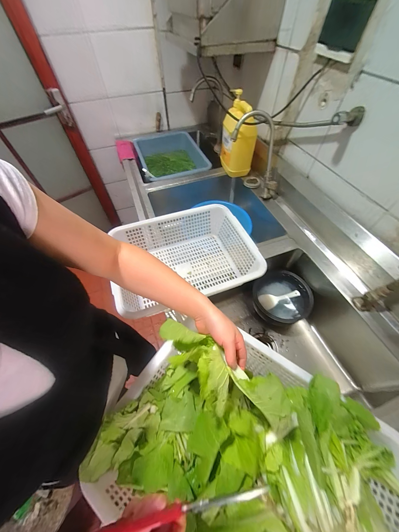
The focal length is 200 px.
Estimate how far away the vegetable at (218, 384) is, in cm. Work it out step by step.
Opposite edges: (160, 335), (296, 417)
Physical span ~ 26.6 cm
Span in pixels = sqrt((296 - 160)**2 + (417 - 335)**2) = 159 px
Depth = focal length * physical span / span in pixels = 200 * 26.6 / 159 = 33.5 cm
